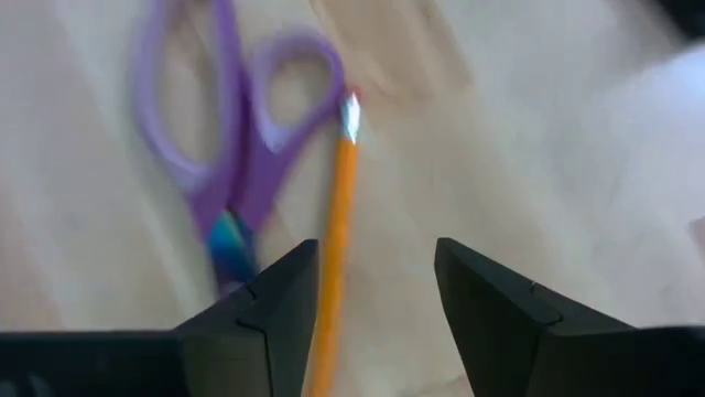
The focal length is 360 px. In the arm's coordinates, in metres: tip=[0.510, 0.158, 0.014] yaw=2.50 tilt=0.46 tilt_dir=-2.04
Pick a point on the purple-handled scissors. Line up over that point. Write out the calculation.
Purple-handled scissors: pixel (234, 183)
Going straight down, the gripper lands at: (385, 253)
Offset right in the picture ≈ -0.052 m
Offset up in the picture ≈ 0.025 m
Picture right, in the arm's axes = (cos(yaw), sin(yaw)) = (cos(2.50), sin(2.50)) = (-0.801, 0.598)
Picture up, in the arm's axes = (-sin(yaw), cos(yaw)) = (-0.598, -0.801)
Move = offset right × picture right + offset up × picture up = -0.052 × (-0.801, 0.598) + 0.025 × (-0.598, -0.801) = (0.027, -0.051) m
Target = tip + move = (0.510, 0.158) + (0.027, -0.051) = (0.537, 0.107) m
Length of the move = √(0.027² + (-0.051)²) = 0.058 m
Lined up before the move (within 0.02 m)? 0.058 ≥ 0.02, so no
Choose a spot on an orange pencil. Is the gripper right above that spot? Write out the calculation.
Orange pencil: pixel (326, 340)
Going straight down, the gripper lands at: (385, 253)
Offset right in the picture ≈ -0.020 m
Offset up in the picture ≈ -0.030 m
Picture right, in the arm's axes = (cos(yaw), sin(yaw)) = (cos(2.50), sin(2.50)) = (-0.801, 0.598)
Picture up, in the arm's axes = (-sin(yaw), cos(yaw)) = (-0.598, -0.801)
Move = offset right × picture right + offset up × picture up = -0.020 × (-0.801, 0.598) + (-0.030) × (-0.598, -0.801) = (0.034, 0.012) m
Target = tip + move = (0.510, 0.158) + (0.034, 0.012) = (0.544, 0.170) m
Length of the move = √(0.034² + 0.012²) = 0.036 m
Lined up (within 0.02 m)? 0.036 ≥ 0.02, so no
